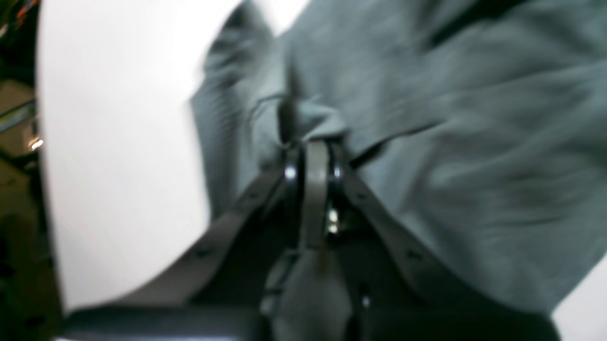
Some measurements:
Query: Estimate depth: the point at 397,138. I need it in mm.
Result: 149 mm
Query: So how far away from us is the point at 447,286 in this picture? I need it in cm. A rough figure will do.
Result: 6 cm
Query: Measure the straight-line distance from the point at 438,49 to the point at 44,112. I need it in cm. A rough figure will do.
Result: 38 cm
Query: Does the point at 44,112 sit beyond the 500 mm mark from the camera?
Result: no
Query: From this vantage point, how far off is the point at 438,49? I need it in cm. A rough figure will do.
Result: 15 cm
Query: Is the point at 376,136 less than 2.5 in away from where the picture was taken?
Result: no
